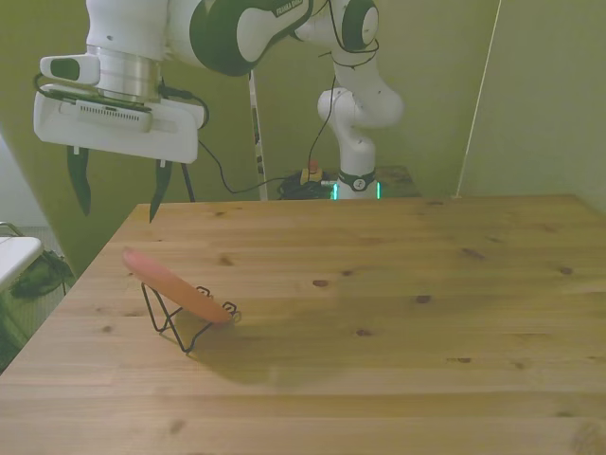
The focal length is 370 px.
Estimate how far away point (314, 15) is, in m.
0.753
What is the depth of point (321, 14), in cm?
74.3
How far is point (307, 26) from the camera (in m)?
0.784
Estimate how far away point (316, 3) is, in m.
0.670
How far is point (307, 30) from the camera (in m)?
0.794
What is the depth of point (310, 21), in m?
0.772
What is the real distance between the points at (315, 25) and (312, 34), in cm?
2.6
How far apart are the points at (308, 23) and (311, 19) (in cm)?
1.4
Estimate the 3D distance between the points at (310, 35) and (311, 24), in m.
0.030
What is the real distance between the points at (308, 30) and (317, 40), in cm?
2.9
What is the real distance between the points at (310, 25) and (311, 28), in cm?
0.8
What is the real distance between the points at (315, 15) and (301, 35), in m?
0.077
